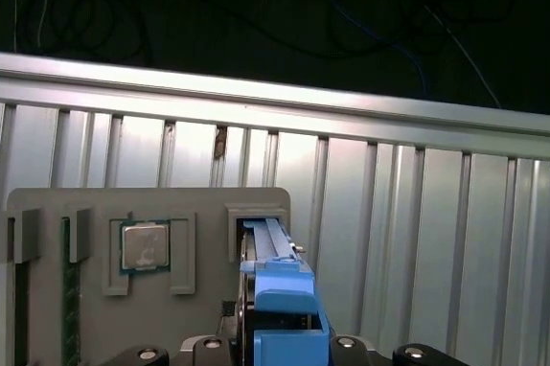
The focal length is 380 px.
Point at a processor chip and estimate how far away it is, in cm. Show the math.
Pixel: (146, 245)
Opposite edges: (145, 222), (145, 269)
Apparent span = 269 − 222 = 47 px
True span ≈ 3.3 cm
Depth = focal length × true span ÷ apparent span = 380 × 3.3 ÷ 47 = 26.7 cm
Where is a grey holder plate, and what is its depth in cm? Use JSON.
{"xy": [54, 204], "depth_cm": 27.2}
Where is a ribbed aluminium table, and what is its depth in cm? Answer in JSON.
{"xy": [407, 223], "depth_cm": 30.1}
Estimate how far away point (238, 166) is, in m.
0.29
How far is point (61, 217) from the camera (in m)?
0.25
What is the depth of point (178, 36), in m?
1.11
